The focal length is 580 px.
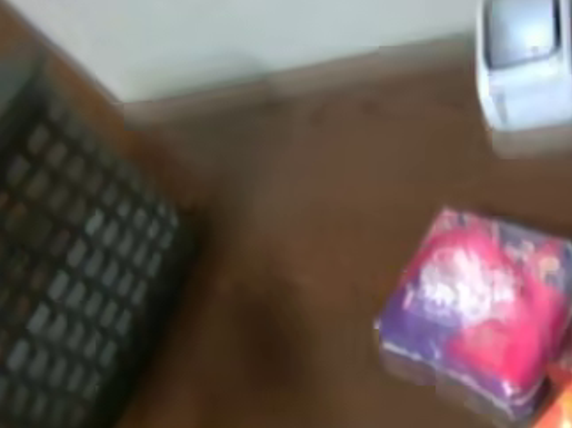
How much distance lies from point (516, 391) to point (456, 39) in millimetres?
449

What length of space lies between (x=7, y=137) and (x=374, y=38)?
0.434 meters

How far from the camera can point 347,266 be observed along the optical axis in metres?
0.570

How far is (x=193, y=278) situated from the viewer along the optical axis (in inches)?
27.71

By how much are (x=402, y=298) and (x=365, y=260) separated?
0.402ft

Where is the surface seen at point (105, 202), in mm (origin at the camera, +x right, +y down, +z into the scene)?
(-181, -11, 621)

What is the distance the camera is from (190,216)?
781 mm

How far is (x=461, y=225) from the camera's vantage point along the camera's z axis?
445mm

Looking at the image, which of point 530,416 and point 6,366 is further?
point 6,366

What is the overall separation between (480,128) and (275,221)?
0.253m

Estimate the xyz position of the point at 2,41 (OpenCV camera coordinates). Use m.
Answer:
(-0.427, -0.263, 0.969)

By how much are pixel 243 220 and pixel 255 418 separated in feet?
0.833

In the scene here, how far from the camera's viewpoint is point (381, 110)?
674 mm

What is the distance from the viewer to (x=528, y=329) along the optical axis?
0.364m

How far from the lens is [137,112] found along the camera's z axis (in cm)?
105.5

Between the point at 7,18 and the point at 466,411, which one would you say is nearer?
the point at 466,411

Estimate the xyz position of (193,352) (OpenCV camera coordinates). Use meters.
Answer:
(-0.097, 0.150, 0.633)

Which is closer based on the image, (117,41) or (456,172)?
(456,172)

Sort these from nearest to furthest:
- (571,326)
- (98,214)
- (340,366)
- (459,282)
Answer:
(571,326) → (459,282) → (340,366) → (98,214)

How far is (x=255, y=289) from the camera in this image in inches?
24.85

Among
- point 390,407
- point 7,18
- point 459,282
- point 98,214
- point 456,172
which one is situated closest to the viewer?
point 459,282

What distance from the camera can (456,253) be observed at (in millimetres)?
429

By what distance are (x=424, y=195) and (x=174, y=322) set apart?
12.70 inches
